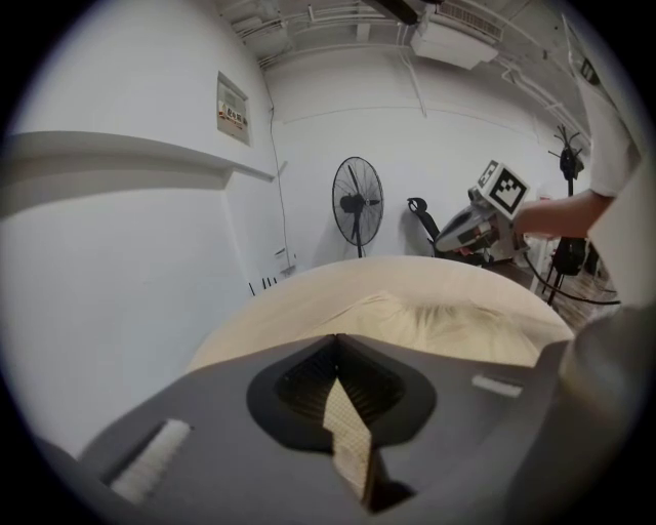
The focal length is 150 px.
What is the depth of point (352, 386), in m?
0.09
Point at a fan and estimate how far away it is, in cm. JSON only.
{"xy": [356, 185], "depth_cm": 119.5}
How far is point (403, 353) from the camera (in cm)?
6.9
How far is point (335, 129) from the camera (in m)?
1.35
